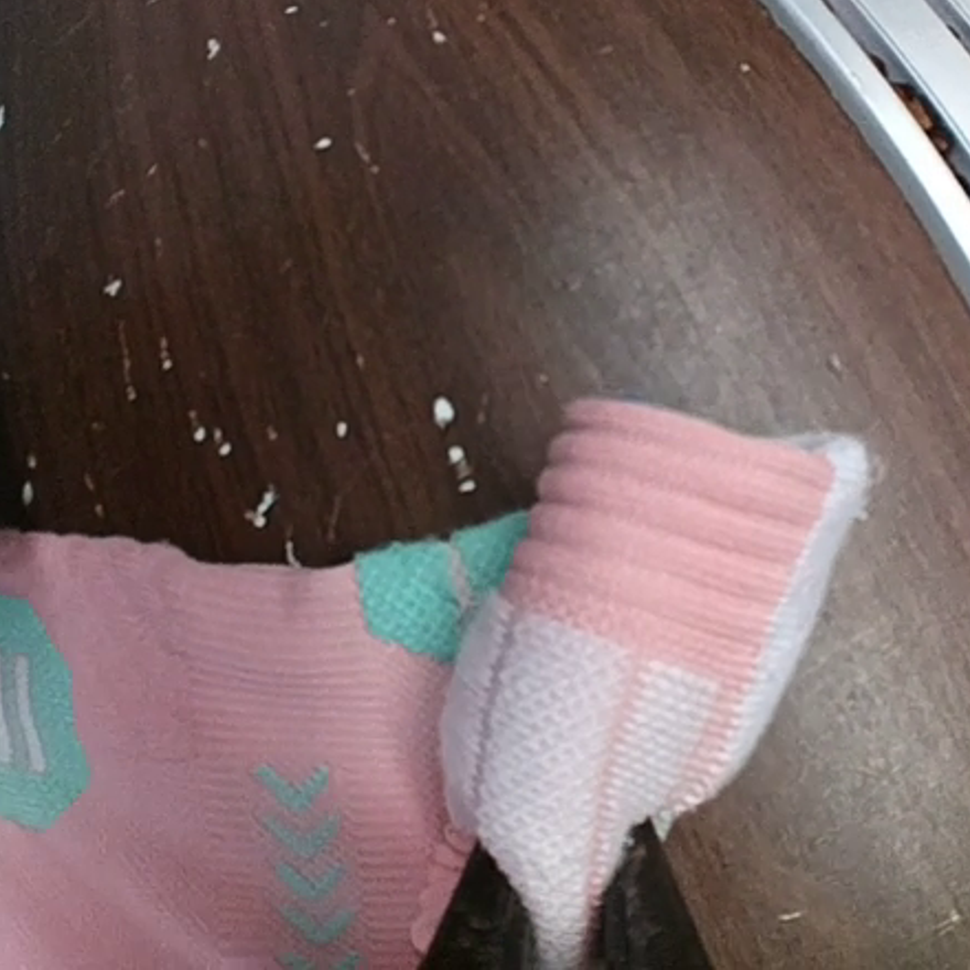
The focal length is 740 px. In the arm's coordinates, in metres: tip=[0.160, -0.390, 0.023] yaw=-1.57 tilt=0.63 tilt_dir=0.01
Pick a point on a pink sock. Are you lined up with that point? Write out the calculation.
Pink sock: at (624, 666)
Where the gripper would land if lowered vertically: (567, 848)
Offset right in the image ≈ 0.006 m
Offset up in the image ≈ 0.027 m
Image right, in the arm's axes = (cos(yaw), sin(yaw)) = (cos(-1.57), sin(-1.57)) = (0.001, -1.000)
Image up, in the arm's axes = (-sin(yaw), cos(yaw)) = (1.000, 0.001)
Move = offset right × image right + offset up × image up = 0.006 × (0.001, -1.000) + 0.027 × (1.000, 0.001) = (0.027, -0.006) m
Target = tip + move = (0.160, -0.390) + (0.027, -0.006) = (0.187, -0.396) m
Length of the move = √(0.027² + (-0.006)²) = 0.028 m
Lined up (within 0.02 m)? 0.028 ≥ 0.02, so no
